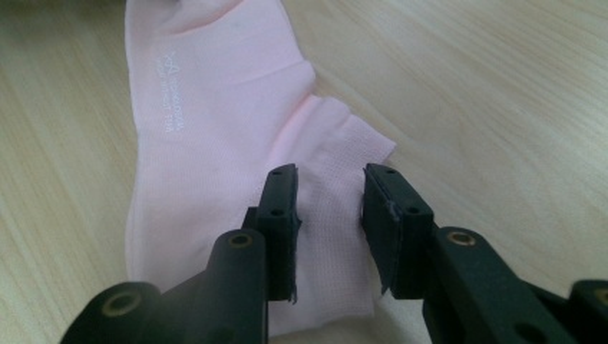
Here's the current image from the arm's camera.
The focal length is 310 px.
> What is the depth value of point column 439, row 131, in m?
0.136 m
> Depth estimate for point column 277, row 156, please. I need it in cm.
11.2 cm
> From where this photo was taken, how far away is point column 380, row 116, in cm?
13.9 cm
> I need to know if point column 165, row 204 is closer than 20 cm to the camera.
yes
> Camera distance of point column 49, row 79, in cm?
15.3 cm
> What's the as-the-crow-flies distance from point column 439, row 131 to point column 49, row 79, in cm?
18.8 cm
